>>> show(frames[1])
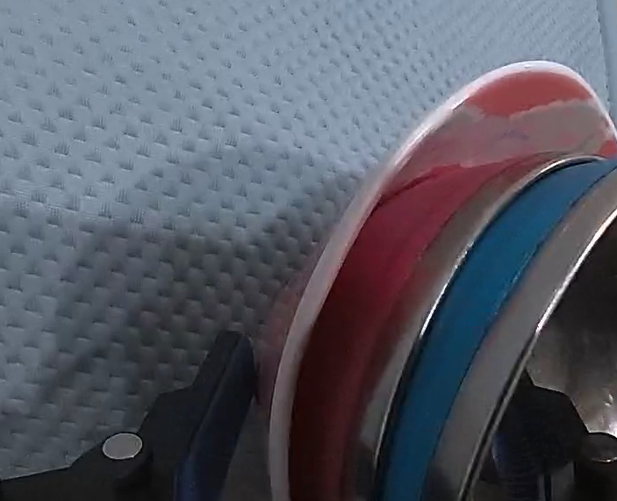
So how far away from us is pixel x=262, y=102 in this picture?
about 136 mm
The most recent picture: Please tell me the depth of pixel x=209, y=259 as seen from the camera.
about 127 mm
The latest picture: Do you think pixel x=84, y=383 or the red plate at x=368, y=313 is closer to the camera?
the red plate at x=368, y=313
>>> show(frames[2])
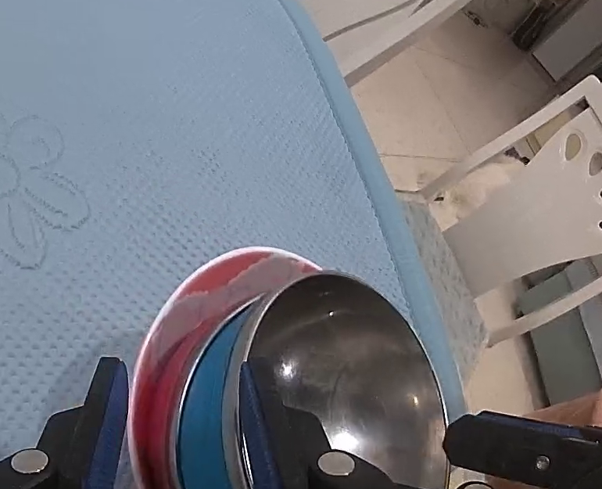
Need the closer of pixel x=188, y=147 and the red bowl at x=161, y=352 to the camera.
the red bowl at x=161, y=352
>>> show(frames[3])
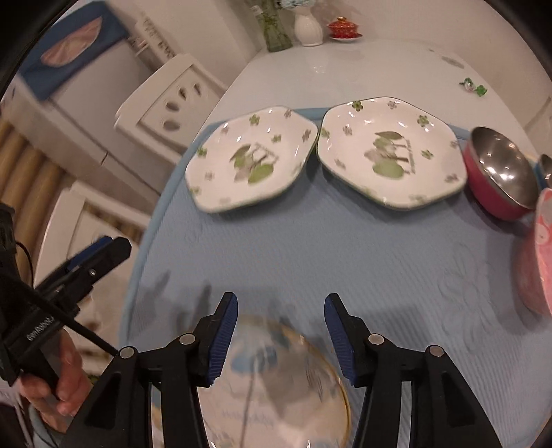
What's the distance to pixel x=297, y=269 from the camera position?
about 207 mm
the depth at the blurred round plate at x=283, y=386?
about 164 mm
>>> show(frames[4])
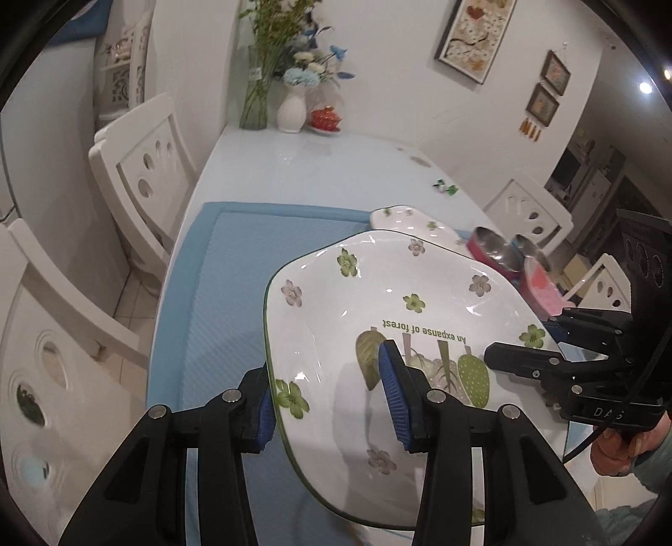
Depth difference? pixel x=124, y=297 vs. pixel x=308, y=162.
about 379 mm
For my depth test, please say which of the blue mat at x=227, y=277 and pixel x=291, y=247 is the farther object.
pixel x=291, y=247
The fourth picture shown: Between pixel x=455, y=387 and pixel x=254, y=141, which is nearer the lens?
pixel x=455, y=387
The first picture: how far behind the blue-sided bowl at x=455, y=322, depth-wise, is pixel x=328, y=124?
about 74 mm
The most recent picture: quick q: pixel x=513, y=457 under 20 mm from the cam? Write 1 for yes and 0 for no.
0
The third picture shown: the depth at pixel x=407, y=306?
about 160 mm
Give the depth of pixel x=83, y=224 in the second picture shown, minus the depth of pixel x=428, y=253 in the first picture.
142 mm
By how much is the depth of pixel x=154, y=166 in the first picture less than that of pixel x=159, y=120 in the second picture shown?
162 mm
